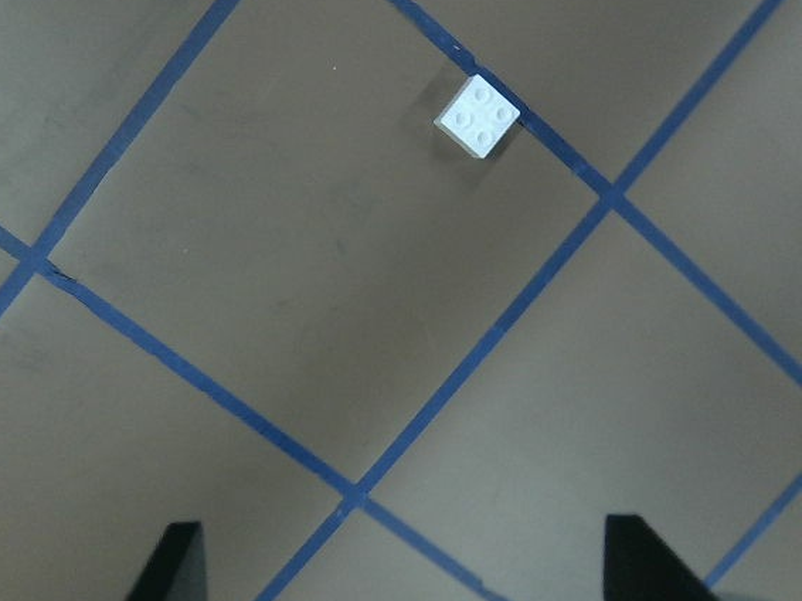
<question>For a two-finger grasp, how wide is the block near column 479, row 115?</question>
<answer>1.3in.</answer>
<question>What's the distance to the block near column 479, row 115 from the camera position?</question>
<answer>14.0in.</answer>
